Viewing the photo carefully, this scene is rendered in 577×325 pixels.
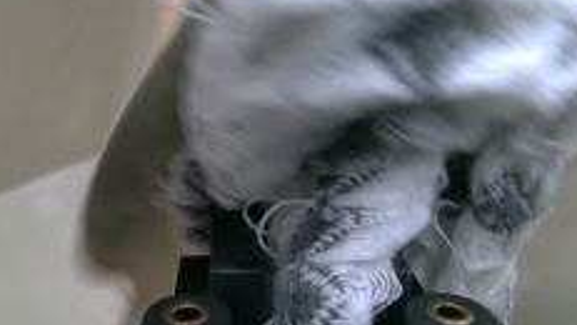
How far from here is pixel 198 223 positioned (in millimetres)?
86

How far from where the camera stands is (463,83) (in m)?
0.072

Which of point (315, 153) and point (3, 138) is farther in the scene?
point (3, 138)

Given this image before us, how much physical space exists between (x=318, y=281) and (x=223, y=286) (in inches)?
0.58

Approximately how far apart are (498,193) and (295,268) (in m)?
0.035

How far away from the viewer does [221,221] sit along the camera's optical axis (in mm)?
85

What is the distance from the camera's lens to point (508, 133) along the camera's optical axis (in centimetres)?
8.1

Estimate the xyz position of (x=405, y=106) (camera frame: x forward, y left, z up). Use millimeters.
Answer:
(73, -15, 7)

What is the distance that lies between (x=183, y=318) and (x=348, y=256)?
2.3 centimetres

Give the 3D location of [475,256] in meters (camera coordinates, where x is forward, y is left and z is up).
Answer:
(0.090, -0.030, -0.015)

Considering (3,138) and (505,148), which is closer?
(505,148)

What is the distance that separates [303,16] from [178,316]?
42mm

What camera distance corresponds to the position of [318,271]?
71mm

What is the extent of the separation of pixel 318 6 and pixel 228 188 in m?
0.030

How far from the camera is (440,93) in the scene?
0.236 ft

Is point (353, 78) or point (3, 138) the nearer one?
point (353, 78)

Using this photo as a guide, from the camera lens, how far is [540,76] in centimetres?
7.6

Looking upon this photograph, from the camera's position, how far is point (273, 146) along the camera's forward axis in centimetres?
7.8

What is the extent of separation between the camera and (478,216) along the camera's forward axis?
0.088m

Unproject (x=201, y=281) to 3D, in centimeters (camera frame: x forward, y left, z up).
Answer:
(8.3, 1.4, -1.8)
